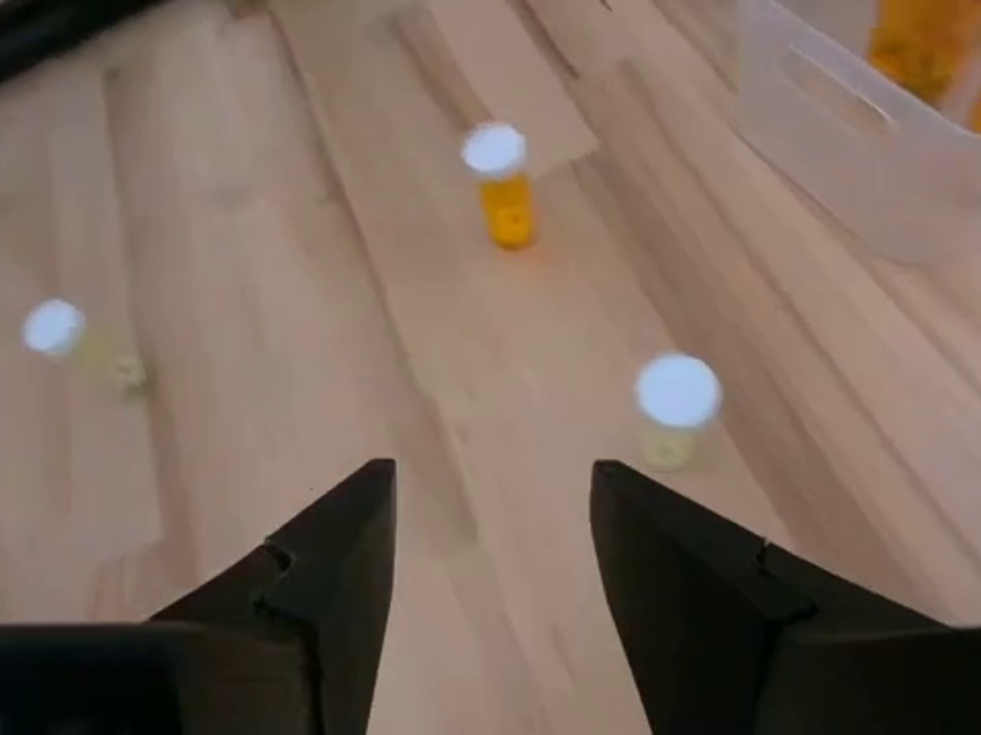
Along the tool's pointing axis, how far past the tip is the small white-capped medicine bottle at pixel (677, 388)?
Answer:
Roughly 0.105 m.
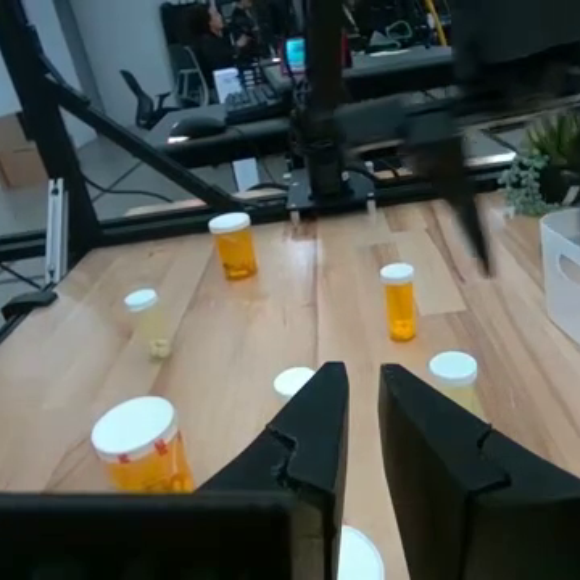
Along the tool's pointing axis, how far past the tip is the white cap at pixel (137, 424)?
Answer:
Roughly 0.141 m.
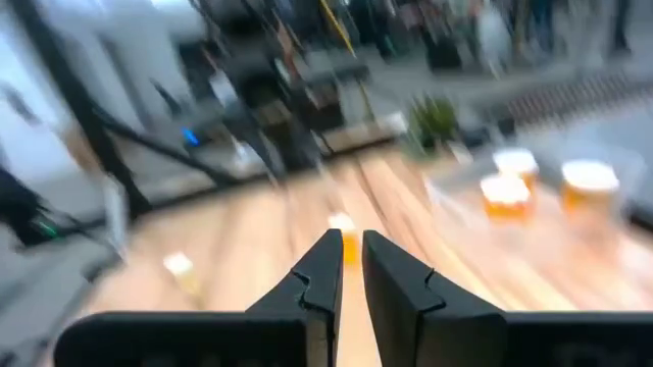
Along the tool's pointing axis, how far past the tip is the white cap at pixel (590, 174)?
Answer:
Roughly 0.242 m.
